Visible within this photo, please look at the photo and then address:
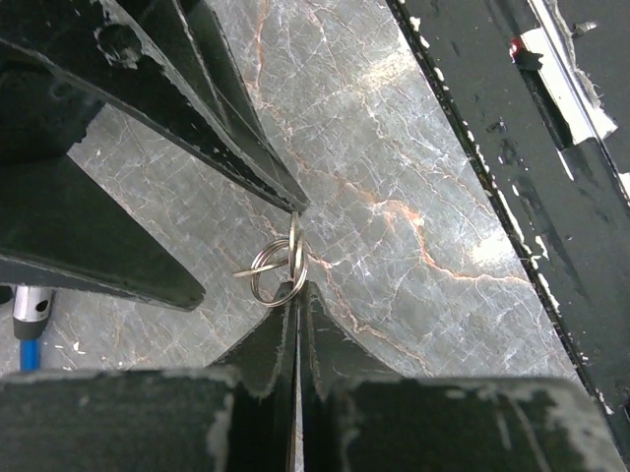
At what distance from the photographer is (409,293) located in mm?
279

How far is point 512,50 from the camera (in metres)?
0.244

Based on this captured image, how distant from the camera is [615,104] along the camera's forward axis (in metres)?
0.235

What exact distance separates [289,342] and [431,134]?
0.203m

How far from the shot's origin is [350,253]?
0.928 feet

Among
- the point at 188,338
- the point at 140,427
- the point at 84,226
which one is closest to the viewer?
the point at 140,427

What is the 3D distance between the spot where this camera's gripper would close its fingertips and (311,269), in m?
0.141

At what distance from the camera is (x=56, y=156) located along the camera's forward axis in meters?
0.160

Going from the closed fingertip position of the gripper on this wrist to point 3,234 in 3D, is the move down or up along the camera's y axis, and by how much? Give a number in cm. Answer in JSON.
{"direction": "up", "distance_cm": 2.0}

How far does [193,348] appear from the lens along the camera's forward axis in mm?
319

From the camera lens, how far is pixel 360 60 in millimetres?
262

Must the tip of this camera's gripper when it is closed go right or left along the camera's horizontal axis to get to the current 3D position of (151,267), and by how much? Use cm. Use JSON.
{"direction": "left", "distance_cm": 5.6}

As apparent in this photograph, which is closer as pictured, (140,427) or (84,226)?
(140,427)

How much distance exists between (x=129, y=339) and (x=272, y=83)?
22.3 centimetres

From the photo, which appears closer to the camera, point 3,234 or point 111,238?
point 3,234

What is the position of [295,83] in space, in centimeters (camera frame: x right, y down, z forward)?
(-1.3, -9.8, 27.3)

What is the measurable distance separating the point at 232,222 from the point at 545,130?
0.203 metres

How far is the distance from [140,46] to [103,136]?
0.247 m

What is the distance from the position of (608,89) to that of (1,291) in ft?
1.466

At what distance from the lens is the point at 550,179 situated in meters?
0.251

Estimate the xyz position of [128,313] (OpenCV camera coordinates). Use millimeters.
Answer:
(-145, 60, 326)

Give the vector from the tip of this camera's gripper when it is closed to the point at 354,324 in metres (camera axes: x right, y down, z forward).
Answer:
(0.032, 0.041, 0.141)

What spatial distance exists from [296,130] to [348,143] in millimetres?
35

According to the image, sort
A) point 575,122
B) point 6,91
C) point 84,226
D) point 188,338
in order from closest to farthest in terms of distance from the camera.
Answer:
point 6,91, point 84,226, point 575,122, point 188,338

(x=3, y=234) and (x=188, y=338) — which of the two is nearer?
(x=3, y=234)

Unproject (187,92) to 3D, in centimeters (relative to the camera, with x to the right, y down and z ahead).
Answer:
(-3.1, -3.5, 10.3)

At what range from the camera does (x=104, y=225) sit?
0.505ft
